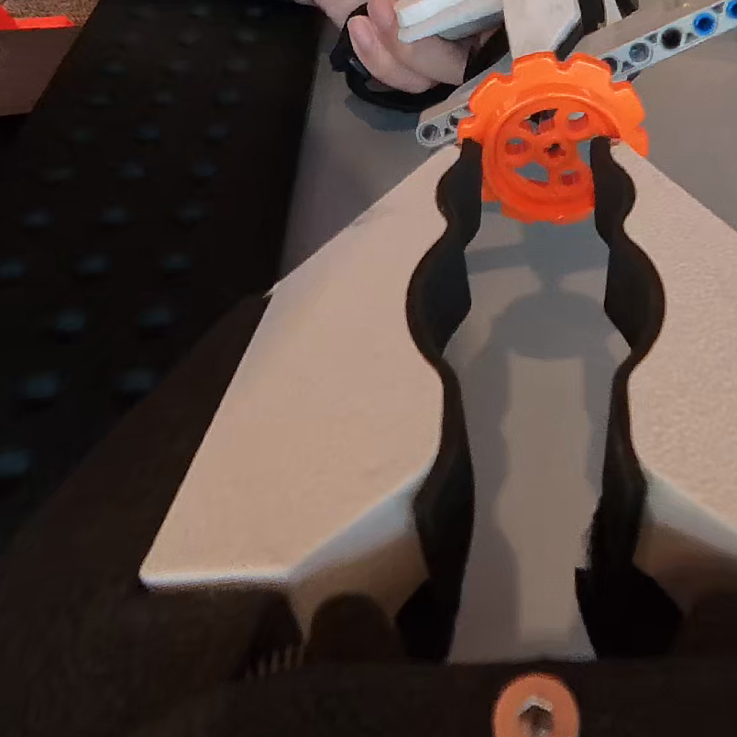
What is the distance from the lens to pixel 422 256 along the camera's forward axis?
0.101 meters

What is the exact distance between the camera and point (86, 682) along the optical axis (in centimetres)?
7.0

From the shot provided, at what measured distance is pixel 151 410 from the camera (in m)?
0.089

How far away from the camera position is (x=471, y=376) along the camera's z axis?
0.765ft

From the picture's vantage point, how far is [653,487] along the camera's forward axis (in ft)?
0.229

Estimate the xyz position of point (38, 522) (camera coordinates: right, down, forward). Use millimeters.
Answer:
(-28, 12, 81)

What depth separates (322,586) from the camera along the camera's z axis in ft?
0.236

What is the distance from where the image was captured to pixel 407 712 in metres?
0.058

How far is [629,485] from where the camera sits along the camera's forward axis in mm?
75

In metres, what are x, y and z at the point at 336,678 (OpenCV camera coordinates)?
(-0.001, 0.021, 0.061)

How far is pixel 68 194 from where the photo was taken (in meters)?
0.270
